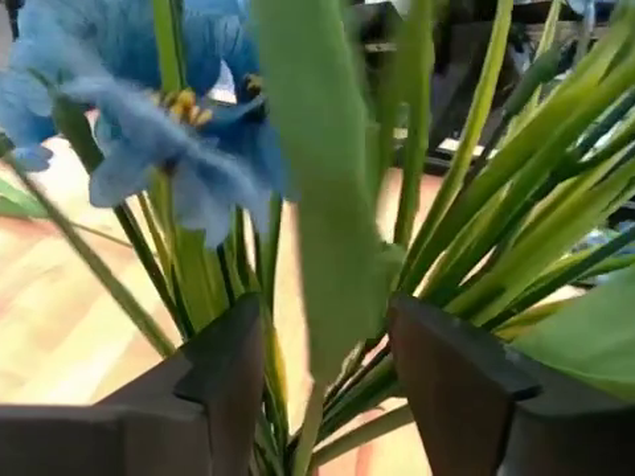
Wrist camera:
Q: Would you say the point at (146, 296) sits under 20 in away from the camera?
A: Yes.
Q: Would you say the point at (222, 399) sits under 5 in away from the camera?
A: Yes.
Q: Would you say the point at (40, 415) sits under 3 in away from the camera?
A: Yes.
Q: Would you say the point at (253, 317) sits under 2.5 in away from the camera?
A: No.
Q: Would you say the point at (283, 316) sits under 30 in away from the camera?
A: Yes.
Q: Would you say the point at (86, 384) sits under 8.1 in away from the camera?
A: No.
